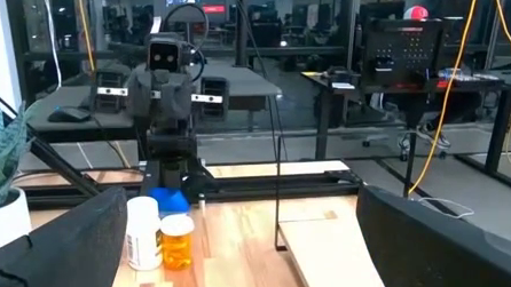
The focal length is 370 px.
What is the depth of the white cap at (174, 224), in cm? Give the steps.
True size ≈ 4.5 cm
Opposite edges: (161, 227), (193, 222)
Size in the image = √((193 − 161)² + (227 − 222)²) = 32 px
Distance from the camera = focal length × true size / size in the image = 370 × 4.5 / 32 = 52.0 cm
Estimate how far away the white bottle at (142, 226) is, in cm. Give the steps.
True size ≈ 10.4 cm
Opposite edges: (141, 197), (145, 270)
Size in the image = √((145 − 141)² + (270 − 197)²) = 73 px
Distance from the camera = focal length × true size / size in the image = 370 × 10.4 / 73 = 52.7 cm
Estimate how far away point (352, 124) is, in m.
3.56
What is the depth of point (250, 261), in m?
0.54
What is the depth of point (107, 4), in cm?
346.9
